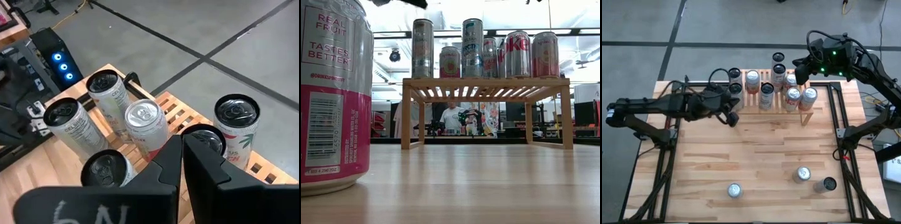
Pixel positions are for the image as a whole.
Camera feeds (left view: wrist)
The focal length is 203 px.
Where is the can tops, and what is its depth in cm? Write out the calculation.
Location: (145, 118)
Edge pixels: (125, 112), (158, 112)
Apparent span = 158 − 125 = 33 px
Real span ≈ 5.3 cm
Depth = focal length × real span ÷ apparent span = 203 × 5.3 ÷ 33 = 32.6 cm
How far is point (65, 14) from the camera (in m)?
3.50
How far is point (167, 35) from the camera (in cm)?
254.8
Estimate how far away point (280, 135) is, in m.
1.46
